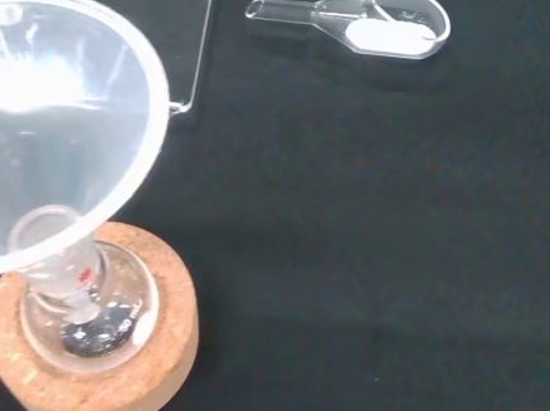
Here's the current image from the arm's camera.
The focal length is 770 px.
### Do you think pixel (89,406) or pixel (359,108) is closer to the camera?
pixel (89,406)

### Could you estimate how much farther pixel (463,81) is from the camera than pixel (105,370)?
about 4.7 in

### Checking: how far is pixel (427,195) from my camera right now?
about 14.4 in

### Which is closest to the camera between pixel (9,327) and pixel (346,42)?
pixel (9,327)

